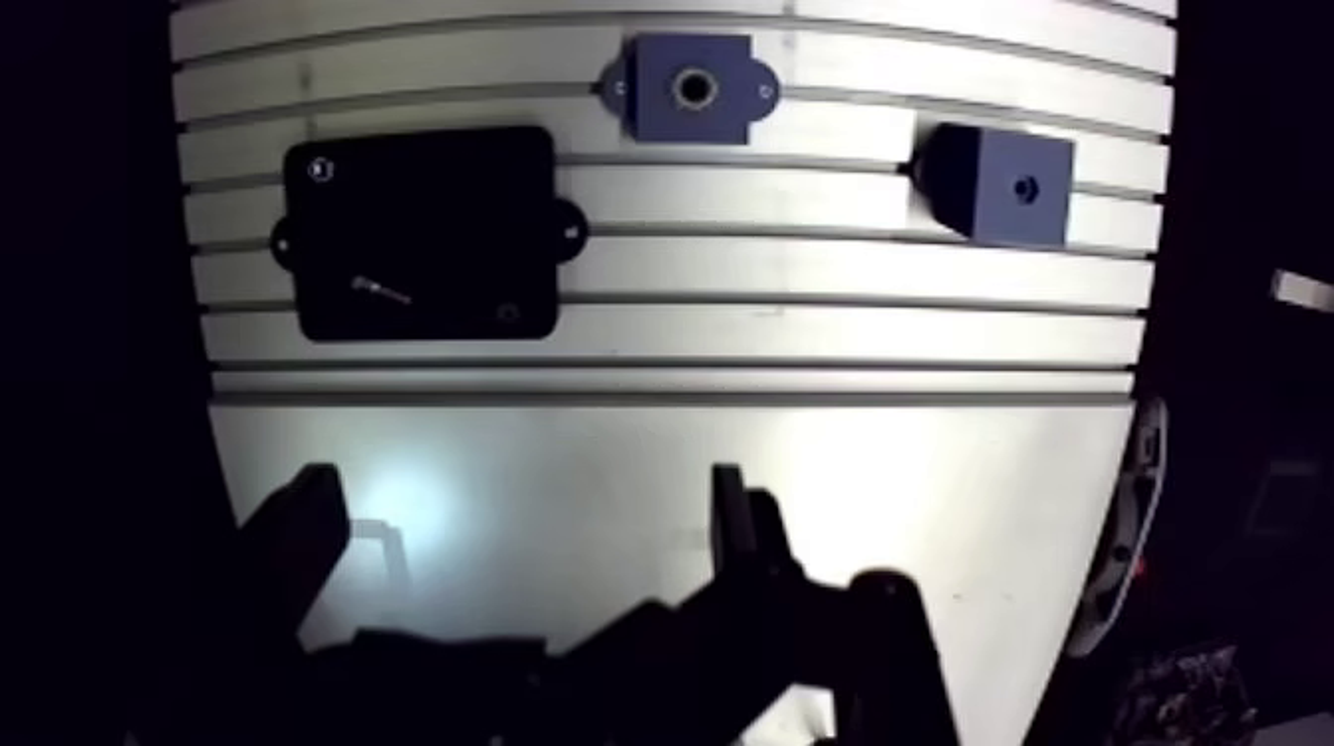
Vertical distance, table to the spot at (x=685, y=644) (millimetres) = 452
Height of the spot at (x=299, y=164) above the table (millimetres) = 19
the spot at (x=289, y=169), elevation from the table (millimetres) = 21
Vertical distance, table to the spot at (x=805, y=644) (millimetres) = 436
